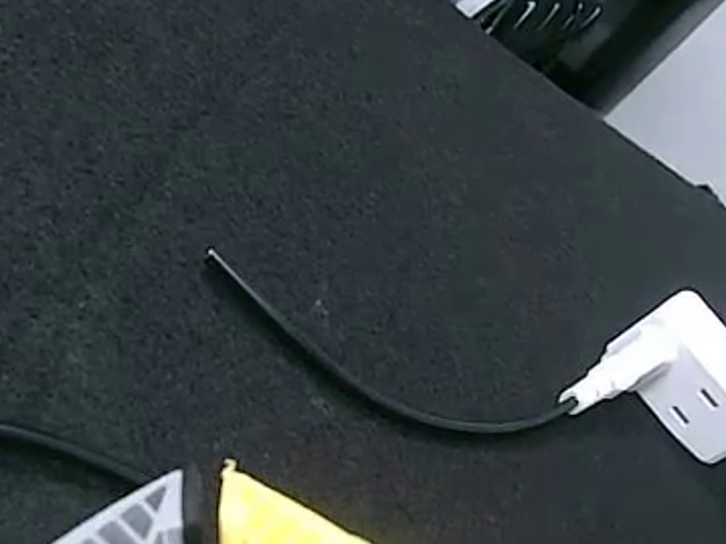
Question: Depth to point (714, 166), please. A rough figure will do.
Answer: 173 centimeters

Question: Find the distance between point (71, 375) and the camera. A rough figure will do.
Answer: 20 centimeters

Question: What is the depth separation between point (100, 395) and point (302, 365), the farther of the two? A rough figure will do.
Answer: 4 centimeters

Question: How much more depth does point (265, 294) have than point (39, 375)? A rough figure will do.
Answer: 5 centimeters

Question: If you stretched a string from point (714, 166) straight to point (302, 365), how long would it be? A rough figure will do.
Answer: 163 centimeters

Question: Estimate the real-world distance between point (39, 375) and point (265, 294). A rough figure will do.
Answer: 7 centimeters

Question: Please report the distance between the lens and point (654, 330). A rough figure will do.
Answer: 30 centimeters

